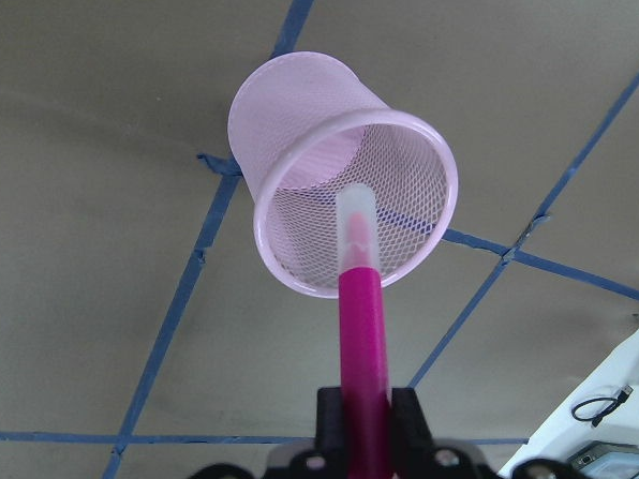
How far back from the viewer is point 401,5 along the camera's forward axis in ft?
0.859

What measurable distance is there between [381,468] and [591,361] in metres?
0.506

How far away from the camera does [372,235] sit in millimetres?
185

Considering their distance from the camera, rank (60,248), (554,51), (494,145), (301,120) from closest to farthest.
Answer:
(301,120), (60,248), (554,51), (494,145)

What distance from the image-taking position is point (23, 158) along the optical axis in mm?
251

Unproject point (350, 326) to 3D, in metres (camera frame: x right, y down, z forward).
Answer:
(0.010, 0.029, 0.165)

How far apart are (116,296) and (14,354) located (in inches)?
2.95

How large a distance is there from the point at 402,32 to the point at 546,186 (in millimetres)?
176

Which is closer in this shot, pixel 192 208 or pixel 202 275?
pixel 192 208

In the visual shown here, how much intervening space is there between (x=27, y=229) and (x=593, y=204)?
0.400 m

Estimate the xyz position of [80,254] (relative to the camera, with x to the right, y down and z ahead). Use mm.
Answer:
(-138, 9, 291)

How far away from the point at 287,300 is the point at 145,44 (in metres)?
0.193

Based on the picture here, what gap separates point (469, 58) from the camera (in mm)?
291

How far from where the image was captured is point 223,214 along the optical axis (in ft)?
0.996

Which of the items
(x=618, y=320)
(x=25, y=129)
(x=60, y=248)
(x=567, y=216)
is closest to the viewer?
(x=25, y=129)

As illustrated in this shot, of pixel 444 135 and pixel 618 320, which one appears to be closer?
pixel 444 135

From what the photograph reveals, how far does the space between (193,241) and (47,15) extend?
5.51 inches

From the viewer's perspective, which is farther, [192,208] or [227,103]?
[192,208]

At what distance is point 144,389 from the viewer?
0.369m

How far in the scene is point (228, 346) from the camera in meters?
0.369

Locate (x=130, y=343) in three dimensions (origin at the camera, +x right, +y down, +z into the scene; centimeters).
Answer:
(-12.8, 7.0, 34.0)

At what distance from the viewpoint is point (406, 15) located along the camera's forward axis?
26.6 cm

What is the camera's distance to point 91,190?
0.271 metres
